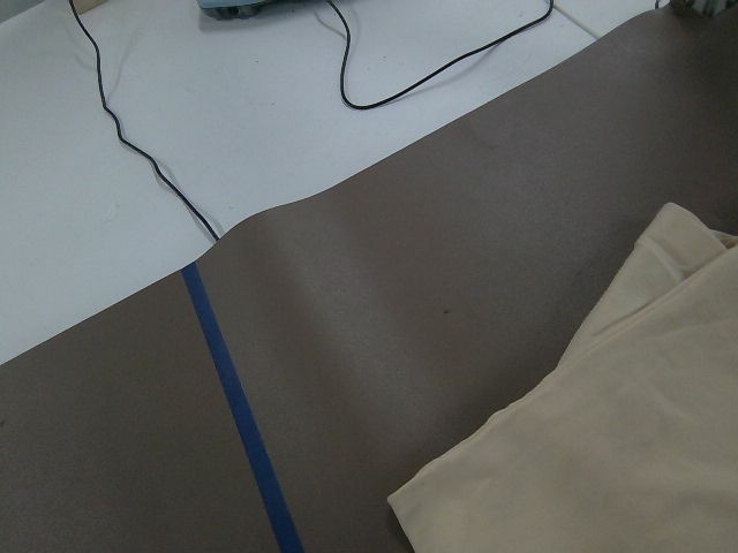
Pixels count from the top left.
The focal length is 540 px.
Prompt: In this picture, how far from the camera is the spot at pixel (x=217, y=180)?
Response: 522 mm

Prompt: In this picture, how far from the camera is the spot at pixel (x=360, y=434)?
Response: 262 mm

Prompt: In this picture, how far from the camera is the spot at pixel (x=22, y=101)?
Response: 664 mm

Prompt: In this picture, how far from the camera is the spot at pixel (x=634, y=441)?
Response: 230 mm

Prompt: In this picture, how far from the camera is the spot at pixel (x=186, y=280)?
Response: 333 mm

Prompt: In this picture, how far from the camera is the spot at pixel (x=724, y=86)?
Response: 318 mm

